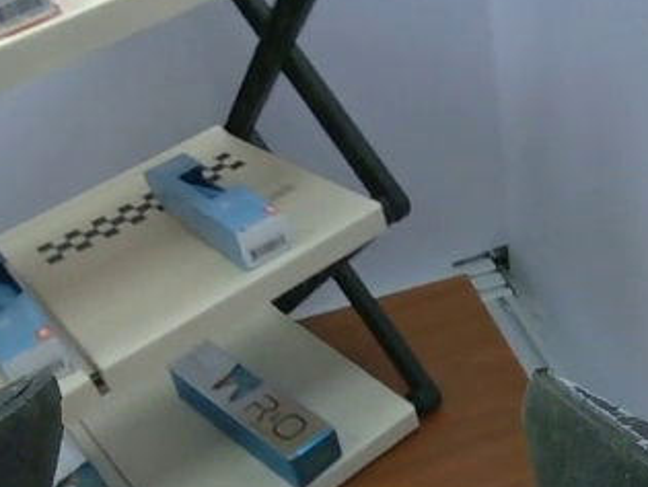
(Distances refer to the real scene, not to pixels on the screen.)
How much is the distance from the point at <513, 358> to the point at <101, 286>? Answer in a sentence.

Measured point to point, the point at <513, 358> and the point at <101, 286> are 0.392 m apart.

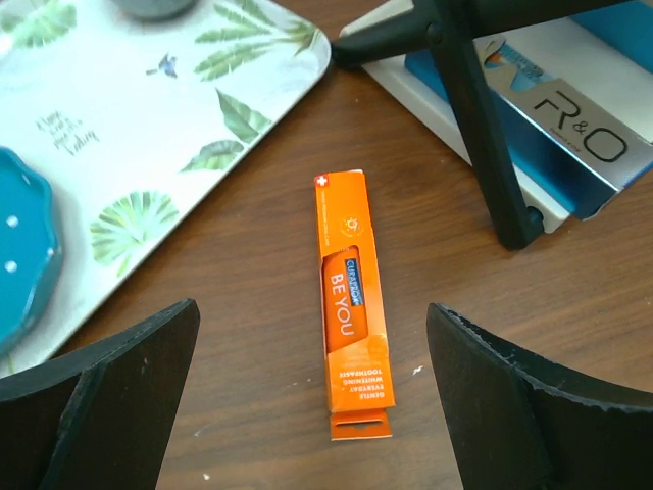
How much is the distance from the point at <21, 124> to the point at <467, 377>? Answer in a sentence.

Measured point to point, the point at <21, 124> and the point at <467, 377> are 0.411 m apart.

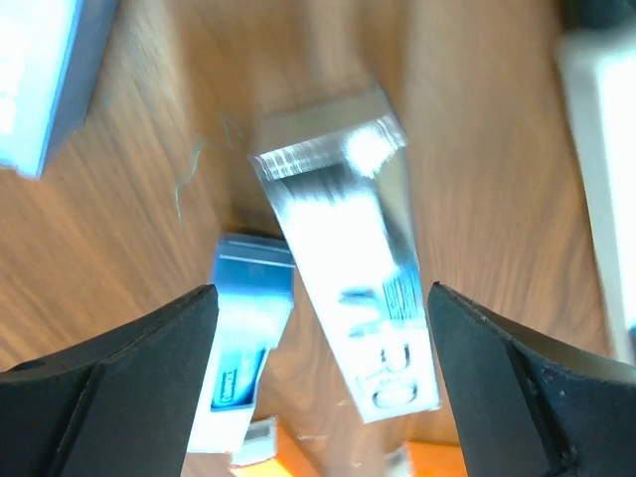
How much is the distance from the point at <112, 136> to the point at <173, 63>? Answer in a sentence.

Measured point to point, the point at <112, 136> and the point at <173, 63> are 0.039 m apart.

